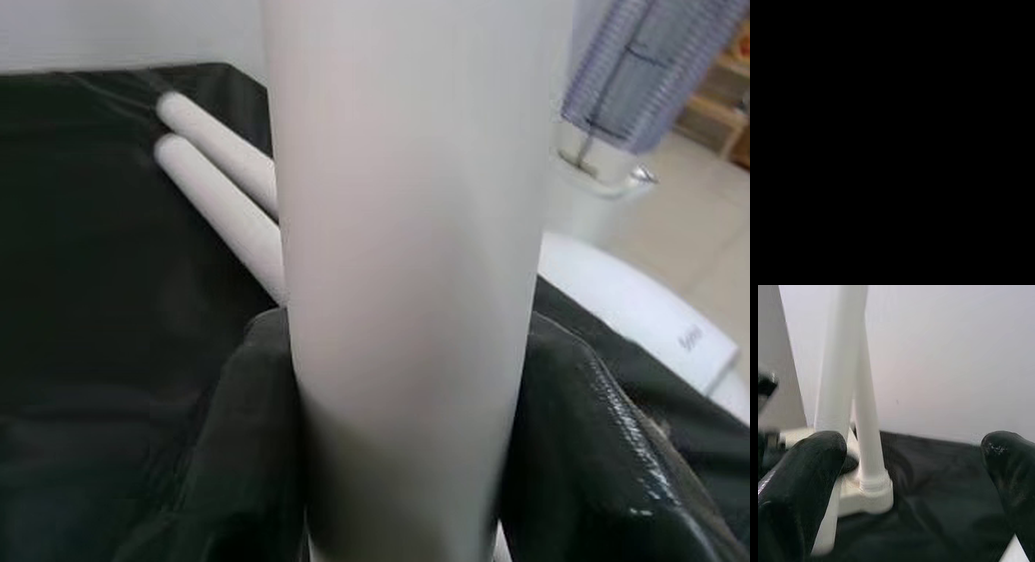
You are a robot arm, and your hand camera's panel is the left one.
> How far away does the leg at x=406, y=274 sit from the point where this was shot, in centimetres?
5.9 centimetres.
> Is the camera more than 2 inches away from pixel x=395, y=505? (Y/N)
Y.
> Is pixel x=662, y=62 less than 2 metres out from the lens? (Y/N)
Y.
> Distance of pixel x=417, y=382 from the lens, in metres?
0.061 metres.
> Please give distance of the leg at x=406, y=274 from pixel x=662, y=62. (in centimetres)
107.4 centimetres.
